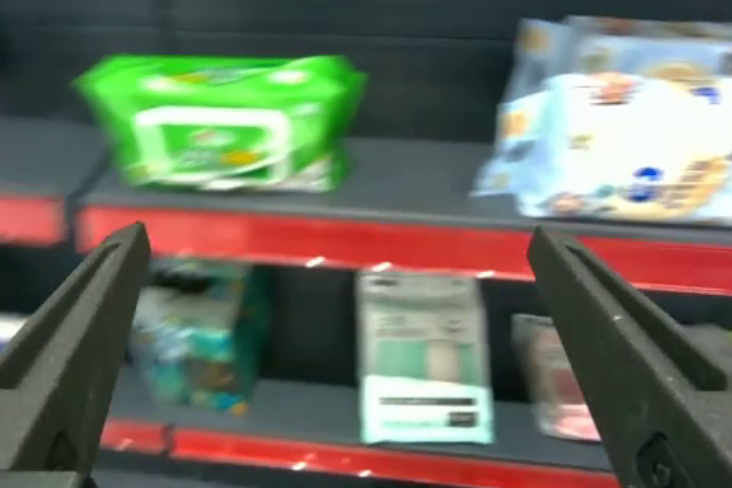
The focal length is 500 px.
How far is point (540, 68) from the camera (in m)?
0.501
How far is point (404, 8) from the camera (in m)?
0.566
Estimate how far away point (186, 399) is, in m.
0.699
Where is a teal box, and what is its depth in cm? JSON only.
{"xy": [203, 304], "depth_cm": 60.4}
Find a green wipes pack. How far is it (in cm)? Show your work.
Location: (220, 123)
Edge pixels: (220, 58), (220, 189)
Apparent size = 189 - 58 = 131 px
True size ≈ 10.9 cm
Depth = focal length · true size / apparent size = 500 · 10.9 / 131 = 41.6 cm
